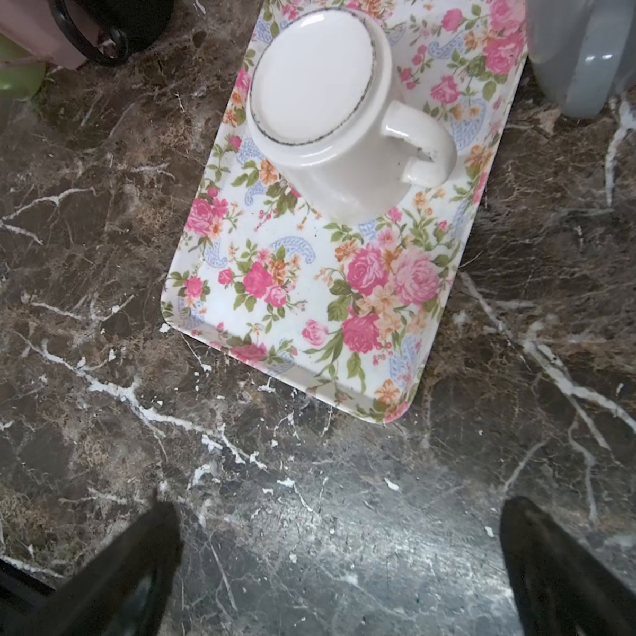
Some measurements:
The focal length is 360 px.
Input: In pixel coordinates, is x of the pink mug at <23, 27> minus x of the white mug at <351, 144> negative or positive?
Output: Negative
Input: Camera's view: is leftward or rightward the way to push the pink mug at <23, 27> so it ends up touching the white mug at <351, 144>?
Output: Rightward
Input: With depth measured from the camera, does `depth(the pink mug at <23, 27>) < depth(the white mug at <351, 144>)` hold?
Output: No
